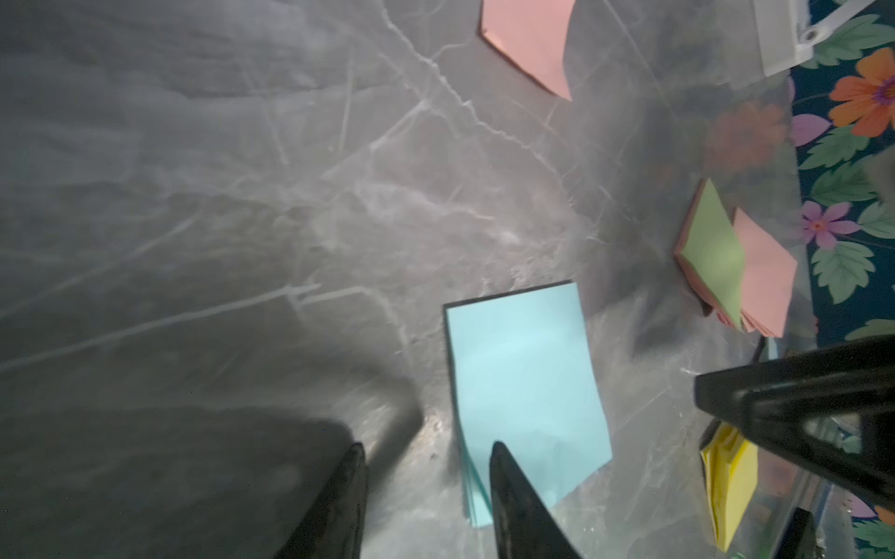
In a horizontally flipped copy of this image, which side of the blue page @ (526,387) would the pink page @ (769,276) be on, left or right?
left
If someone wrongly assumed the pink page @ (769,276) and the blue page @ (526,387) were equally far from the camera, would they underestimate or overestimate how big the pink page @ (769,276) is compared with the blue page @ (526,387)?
underestimate
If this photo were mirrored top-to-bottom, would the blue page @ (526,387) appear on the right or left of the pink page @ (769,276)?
left
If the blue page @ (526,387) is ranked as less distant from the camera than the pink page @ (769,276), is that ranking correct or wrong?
correct
